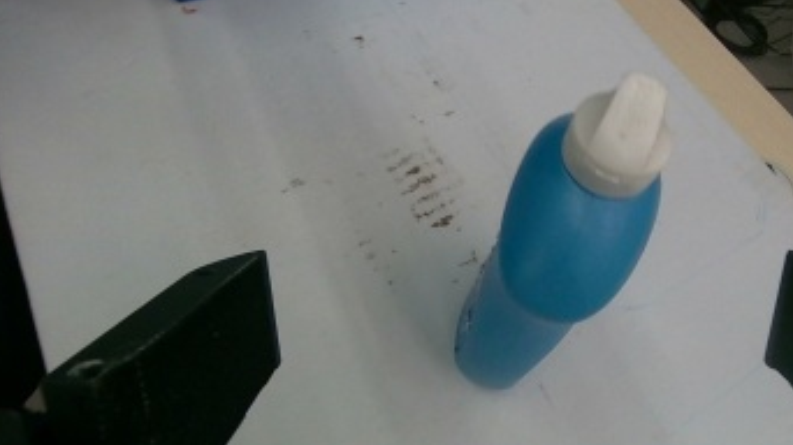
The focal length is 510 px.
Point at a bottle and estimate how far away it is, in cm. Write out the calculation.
Location: (583, 202)
Opposite edges: (505, 207), (637, 260)
Span in the image = √((637 − 505)² + (260 − 207)²) = 142 px
True span ≈ 4.8 cm
Depth = focal length × true span / span in the image = 510 × 4.8 / 142 = 17.2 cm
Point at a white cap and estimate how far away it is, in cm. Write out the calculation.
Location: (617, 140)
Opposite edges: (577, 181), (666, 92)
Span in the image = √((666 − 577)² + (181 − 92)²) = 126 px
True span ≈ 3.7 cm
Depth = focal length × true span / span in the image = 510 × 3.7 / 126 = 15.0 cm
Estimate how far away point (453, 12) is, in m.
0.440
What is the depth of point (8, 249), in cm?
39.5
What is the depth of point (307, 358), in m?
0.293
